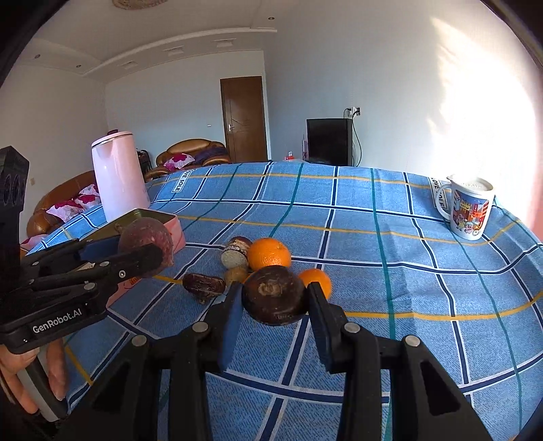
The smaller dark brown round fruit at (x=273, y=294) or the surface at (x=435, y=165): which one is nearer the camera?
the smaller dark brown round fruit at (x=273, y=294)
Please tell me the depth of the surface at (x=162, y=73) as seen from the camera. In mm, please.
roughly 2836 millimeters
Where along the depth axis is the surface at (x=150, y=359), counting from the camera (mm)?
roughly 58 millimeters
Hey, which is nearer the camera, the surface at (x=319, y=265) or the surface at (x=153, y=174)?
the surface at (x=319, y=265)
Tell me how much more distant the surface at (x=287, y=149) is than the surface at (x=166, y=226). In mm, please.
roughly 3019 millimeters
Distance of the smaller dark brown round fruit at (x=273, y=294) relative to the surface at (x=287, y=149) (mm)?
roughly 3485 millimeters
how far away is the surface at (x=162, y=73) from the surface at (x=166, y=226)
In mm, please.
roughly 4668 millimeters
